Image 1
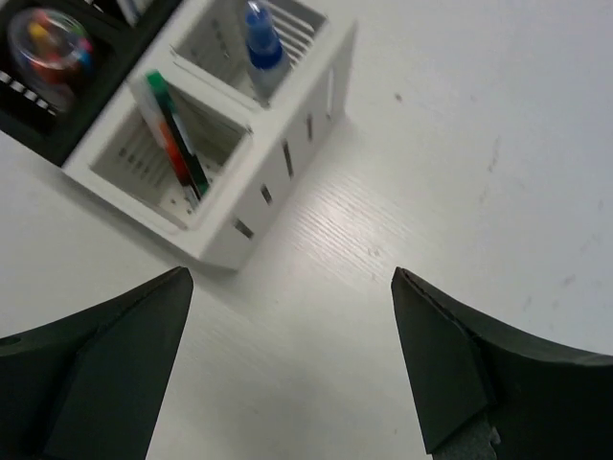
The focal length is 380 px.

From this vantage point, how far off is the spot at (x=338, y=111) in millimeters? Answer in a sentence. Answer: In camera coordinates, the spot at (x=338, y=111) has a depth of 347 millimeters.
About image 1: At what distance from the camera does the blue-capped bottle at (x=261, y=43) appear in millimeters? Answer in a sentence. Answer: Relative to the camera, the blue-capped bottle at (x=261, y=43) sits at a depth of 233 millimeters.
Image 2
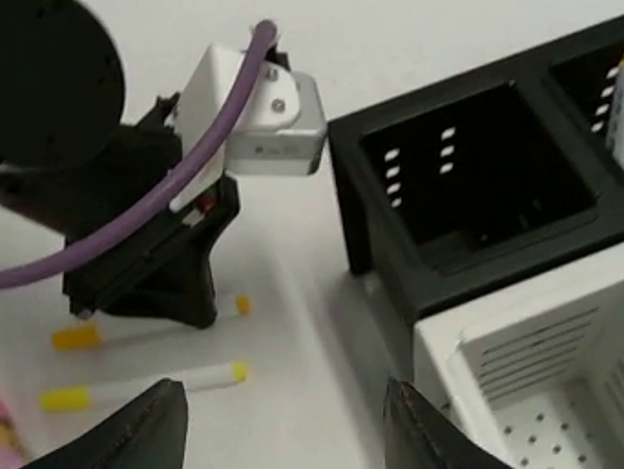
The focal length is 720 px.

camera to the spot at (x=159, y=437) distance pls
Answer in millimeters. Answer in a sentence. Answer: The distance between the lens and the spot at (x=159, y=437) is 120 millimeters.
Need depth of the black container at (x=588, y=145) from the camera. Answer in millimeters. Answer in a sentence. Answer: The estimated depth of the black container at (x=588, y=145) from the camera is 303 millimeters.
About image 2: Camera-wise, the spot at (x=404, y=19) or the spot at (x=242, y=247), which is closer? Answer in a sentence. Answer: Between the spot at (x=242, y=247) and the spot at (x=404, y=19), the nearer to the camera turns out to be the spot at (x=242, y=247).
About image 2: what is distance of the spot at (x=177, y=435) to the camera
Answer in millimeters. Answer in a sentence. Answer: As far as I can tell, the spot at (x=177, y=435) is 137 millimeters from the camera.
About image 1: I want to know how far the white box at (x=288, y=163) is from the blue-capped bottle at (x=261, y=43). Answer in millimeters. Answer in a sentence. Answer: The straight-line distance between the white box at (x=288, y=163) and the blue-capped bottle at (x=261, y=43) is 87 millimeters.
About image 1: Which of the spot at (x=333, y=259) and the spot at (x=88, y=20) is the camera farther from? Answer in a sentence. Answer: For the spot at (x=333, y=259) versus the spot at (x=88, y=20), the deeper object is the spot at (x=333, y=259).
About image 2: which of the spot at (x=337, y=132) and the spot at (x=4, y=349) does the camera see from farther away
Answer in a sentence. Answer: Of the spot at (x=337, y=132) and the spot at (x=4, y=349), the more remote from the camera is the spot at (x=4, y=349).
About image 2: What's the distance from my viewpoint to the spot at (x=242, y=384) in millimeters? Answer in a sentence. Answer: As far as I can tell, the spot at (x=242, y=384) is 403 millimeters from the camera.
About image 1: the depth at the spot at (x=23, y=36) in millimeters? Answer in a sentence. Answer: The camera sees the spot at (x=23, y=36) at a depth of 223 millimeters.
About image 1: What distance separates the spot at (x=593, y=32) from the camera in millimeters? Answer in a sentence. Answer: In camera coordinates, the spot at (x=593, y=32) has a depth of 376 millimeters.
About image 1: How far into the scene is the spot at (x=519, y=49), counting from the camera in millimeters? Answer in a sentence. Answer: The estimated depth of the spot at (x=519, y=49) from the camera is 375 millimeters.
